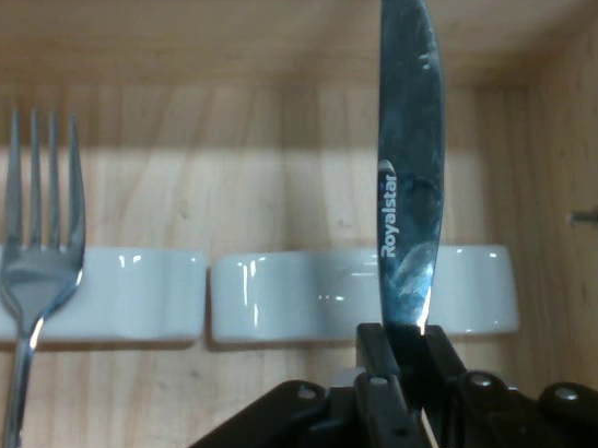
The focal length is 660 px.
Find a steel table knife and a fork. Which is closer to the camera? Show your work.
Steel table knife: pixel (411, 189), depth ≈ 17.2 cm
Fork: pixel (40, 264), depth ≈ 23.3 cm
Comparison: 17.2 < 23.3
Closer to the camera: steel table knife
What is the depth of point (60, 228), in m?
0.240
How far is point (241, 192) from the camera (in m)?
0.261
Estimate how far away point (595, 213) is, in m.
0.227
